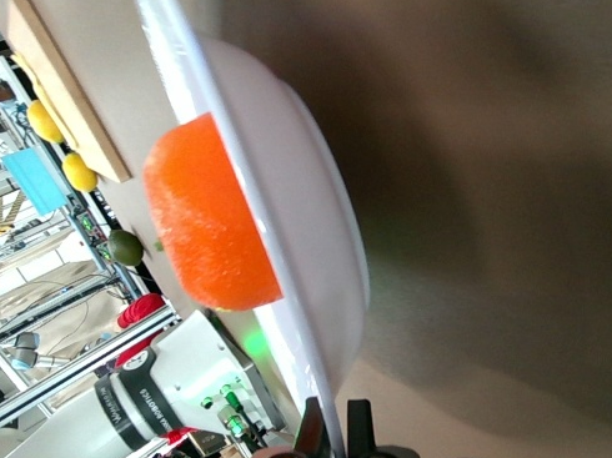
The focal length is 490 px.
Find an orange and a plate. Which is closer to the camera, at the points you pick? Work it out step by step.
Orange: pixel (209, 214), depth ≈ 15.2 cm
Plate: pixel (310, 231), depth ≈ 12.2 cm
Comparison: 12.2 < 15.2
Answer: plate
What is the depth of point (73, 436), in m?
0.612
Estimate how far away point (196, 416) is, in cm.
68.2
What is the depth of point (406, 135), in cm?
15.8
